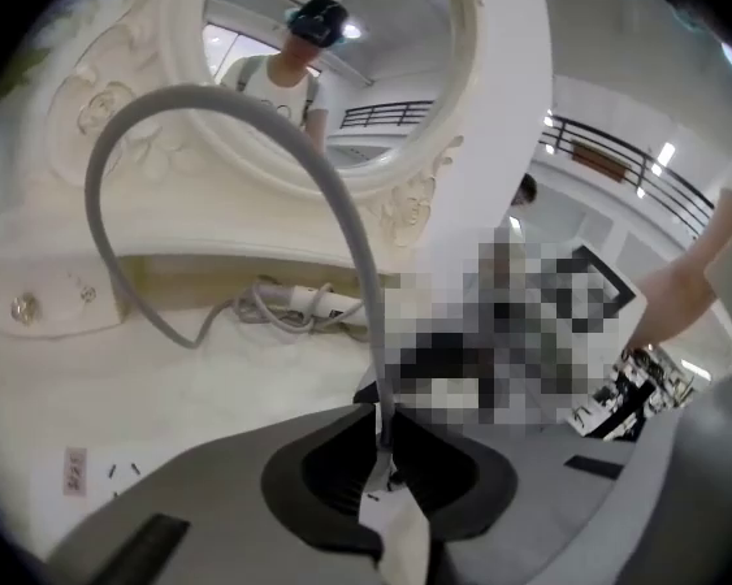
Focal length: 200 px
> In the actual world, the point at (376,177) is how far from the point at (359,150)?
525.7 cm
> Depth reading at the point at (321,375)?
19.4 cm
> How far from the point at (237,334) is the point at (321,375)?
10.0 cm
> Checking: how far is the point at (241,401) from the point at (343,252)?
19.5 cm
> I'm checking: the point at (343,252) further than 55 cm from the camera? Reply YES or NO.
NO
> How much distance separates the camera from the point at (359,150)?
435.8 cm
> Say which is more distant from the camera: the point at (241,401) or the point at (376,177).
the point at (376,177)
